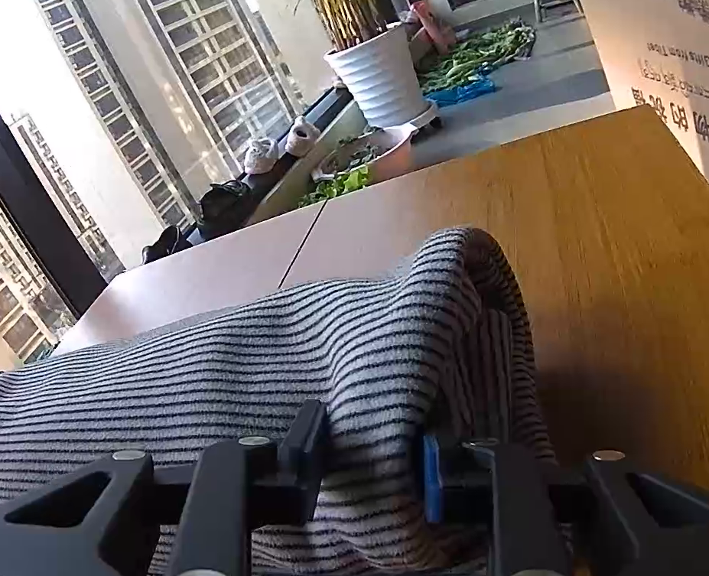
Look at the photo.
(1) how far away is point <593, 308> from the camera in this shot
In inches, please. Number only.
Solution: 9.0
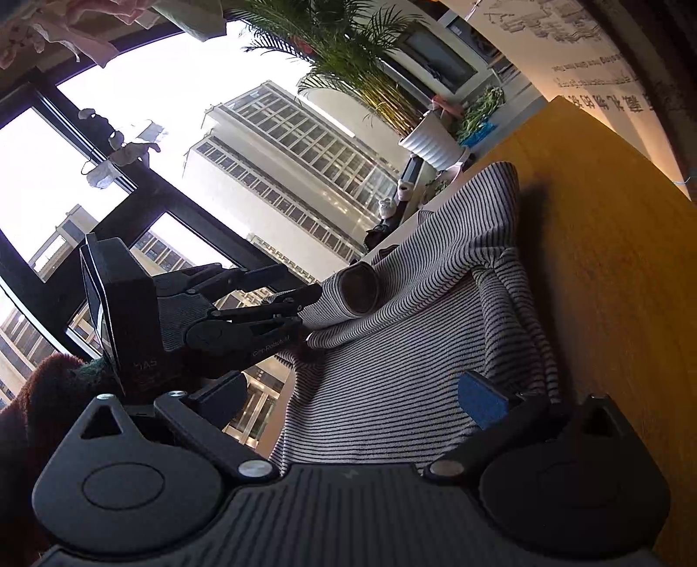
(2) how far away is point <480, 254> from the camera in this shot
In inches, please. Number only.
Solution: 8.1
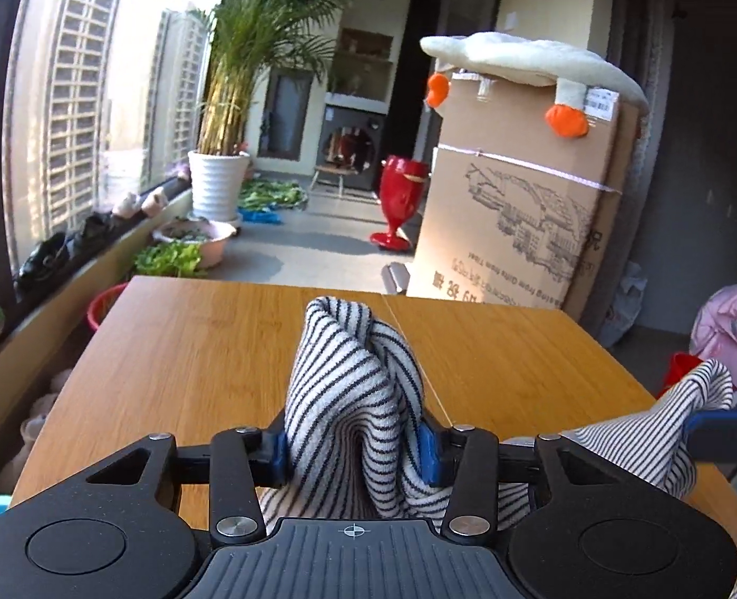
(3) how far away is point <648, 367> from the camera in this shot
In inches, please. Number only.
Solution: 60.2
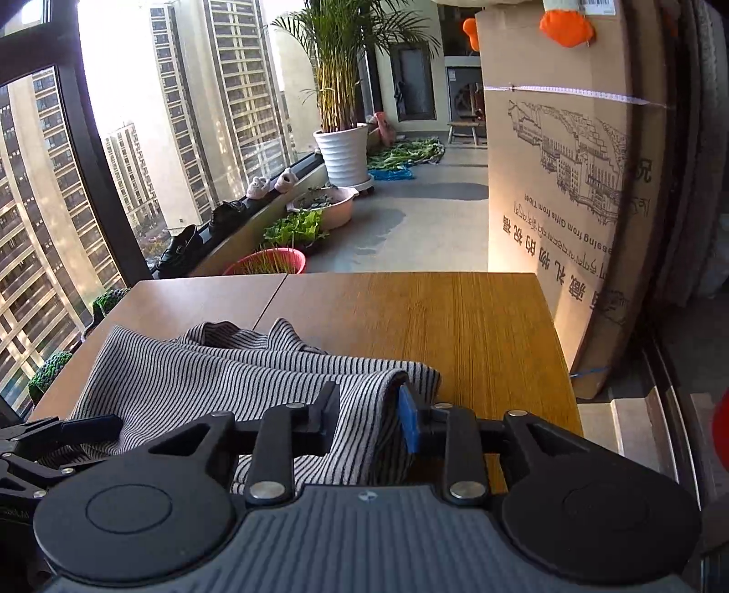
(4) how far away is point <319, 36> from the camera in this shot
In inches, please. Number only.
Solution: 58.4
